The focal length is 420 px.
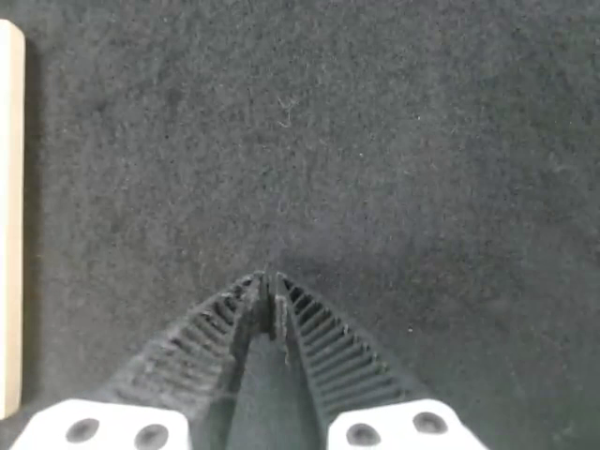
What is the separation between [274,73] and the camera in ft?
0.464

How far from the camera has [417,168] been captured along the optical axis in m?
0.140

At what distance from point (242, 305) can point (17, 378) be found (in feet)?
0.287

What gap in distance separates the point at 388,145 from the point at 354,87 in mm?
23

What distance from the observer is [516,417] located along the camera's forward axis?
0.455 ft

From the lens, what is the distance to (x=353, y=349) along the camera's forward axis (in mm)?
93

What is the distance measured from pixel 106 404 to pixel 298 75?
10.9 centimetres

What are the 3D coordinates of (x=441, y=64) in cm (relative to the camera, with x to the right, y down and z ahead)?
(5.1, -5.3, 14.8)

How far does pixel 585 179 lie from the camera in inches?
5.79

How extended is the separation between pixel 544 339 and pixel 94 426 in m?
0.133

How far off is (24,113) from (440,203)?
139 millimetres

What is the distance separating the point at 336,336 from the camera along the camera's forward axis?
3.85 inches

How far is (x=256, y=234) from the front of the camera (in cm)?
13.9

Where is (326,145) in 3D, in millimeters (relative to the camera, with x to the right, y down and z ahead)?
(11, -24, 140)

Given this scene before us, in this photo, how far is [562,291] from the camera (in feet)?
0.464

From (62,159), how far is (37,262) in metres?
0.034

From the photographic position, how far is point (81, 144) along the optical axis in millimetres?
139

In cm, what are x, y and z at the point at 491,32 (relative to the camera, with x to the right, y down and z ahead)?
(6.8, -6.4, 14.8)
